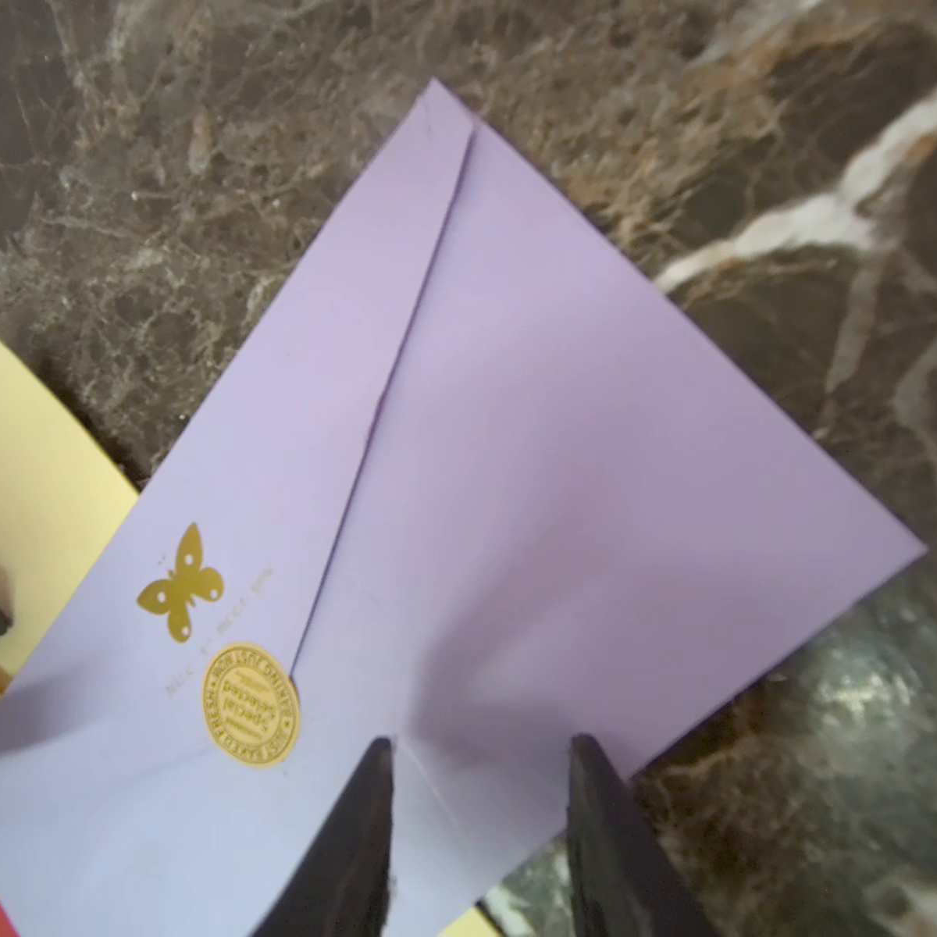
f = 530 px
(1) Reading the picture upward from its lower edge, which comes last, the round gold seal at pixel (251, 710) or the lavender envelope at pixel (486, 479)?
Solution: the lavender envelope
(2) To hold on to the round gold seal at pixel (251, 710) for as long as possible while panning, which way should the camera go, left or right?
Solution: left
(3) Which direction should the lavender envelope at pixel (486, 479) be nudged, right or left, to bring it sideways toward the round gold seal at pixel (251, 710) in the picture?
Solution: left
